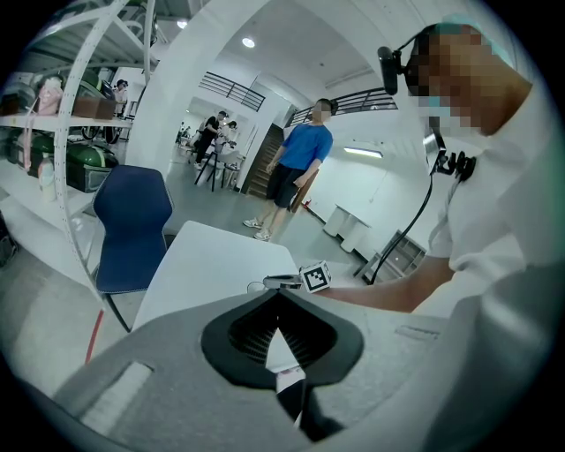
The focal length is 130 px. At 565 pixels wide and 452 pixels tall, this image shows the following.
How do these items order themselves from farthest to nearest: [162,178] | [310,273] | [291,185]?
[291,185] > [162,178] > [310,273]

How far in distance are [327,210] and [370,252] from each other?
5.807 feet

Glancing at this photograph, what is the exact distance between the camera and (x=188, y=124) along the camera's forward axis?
161.79 inches

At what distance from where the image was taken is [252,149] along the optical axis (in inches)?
103.42

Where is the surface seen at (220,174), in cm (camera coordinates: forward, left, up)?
(283.1, 142.7, 118.4)

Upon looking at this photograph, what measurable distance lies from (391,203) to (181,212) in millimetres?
3785

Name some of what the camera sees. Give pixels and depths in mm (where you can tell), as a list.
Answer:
- blue shirt [300, 164]: 1221 mm
- blue chair [132, 224]

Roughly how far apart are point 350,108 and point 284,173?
11.292 ft

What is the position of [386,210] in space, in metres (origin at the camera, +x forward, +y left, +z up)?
(2.538, -2.348, 0.328)

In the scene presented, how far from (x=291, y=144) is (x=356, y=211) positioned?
2.693m

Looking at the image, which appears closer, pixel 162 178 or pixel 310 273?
pixel 310 273

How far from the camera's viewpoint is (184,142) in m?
3.992

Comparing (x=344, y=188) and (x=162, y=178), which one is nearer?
(x=162, y=178)

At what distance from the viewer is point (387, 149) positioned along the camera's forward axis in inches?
97.62

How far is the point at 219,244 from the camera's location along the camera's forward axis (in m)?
0.610

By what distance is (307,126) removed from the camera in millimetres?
1164

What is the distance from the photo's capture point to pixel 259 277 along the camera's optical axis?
1.858 ft

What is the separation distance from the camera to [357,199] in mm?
3211
